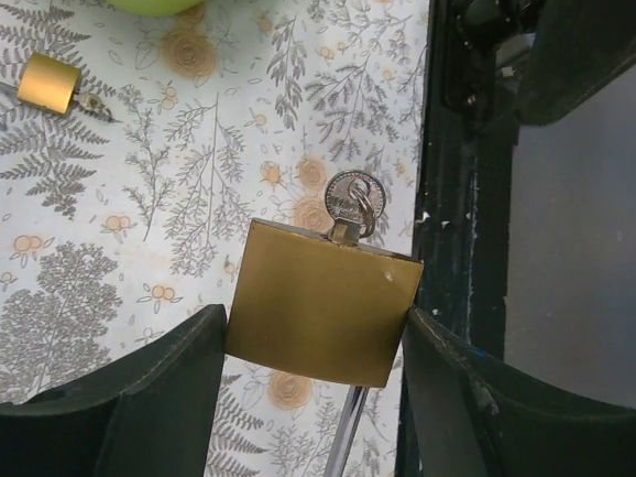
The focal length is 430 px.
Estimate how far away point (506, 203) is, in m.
0.490
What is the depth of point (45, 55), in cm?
30.0
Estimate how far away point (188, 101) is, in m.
0.350
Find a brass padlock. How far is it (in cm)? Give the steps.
Location: (320, 305)
Edges: (307, 375), (353, 171)
Apparent size = √((353 - 307)² + (375 - 171)²) = 209 px
Physical size ≈ 6.7 cm
Depth = focal length × physical size / apparent size = 430 × 6.7 / 209 = 13.8 cm
